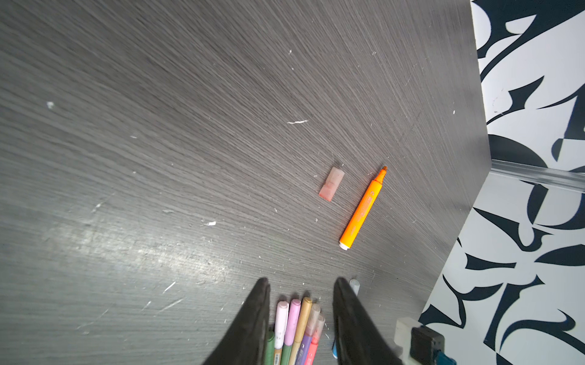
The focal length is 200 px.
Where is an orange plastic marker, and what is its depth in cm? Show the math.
Pixel: (346, 241)
Opposite edges: (342, 248), (385, 166)
Size in the image = √((385 − 342)² + (248 − 166)²) = 93 px
True size ≈ 12.3 cm
Depth = focal length × true size / size in the image = 200 × 12.3 / 93 = 26.5 cm
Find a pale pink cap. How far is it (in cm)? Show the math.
Pixel: (295, 303)
Opposite edges: (288, 345), (296, 299)
Size in the image = √((296 − 288)² + (345 − 299)²) = 47 px
True size ≈ 6.0 cm
Depth = focal length × true size / size in the image = 200 × 6.0 / 47 = 25.5 cm
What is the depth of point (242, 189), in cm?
18.5
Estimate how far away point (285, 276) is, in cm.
24.2
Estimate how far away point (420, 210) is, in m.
0.418
